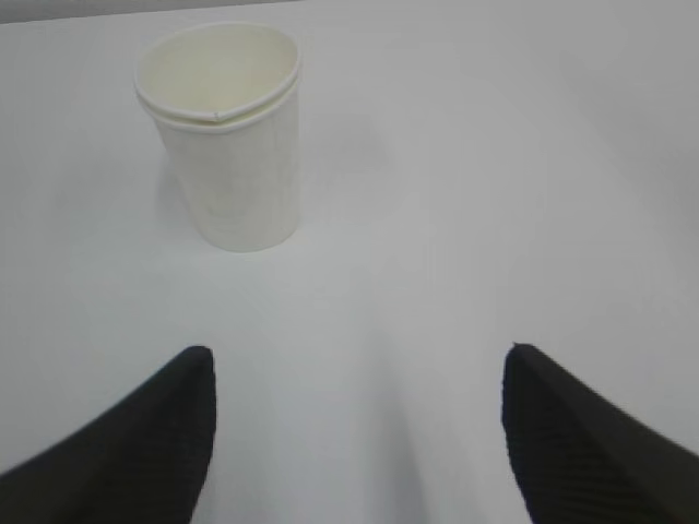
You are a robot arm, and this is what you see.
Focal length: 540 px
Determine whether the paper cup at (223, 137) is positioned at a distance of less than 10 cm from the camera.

no

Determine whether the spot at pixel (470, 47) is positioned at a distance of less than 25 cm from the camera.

no

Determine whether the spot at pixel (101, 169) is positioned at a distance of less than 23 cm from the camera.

no

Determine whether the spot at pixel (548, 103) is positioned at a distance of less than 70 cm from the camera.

yes

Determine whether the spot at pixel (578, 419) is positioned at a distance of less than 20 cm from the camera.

yes

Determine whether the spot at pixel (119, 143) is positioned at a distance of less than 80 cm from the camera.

yes

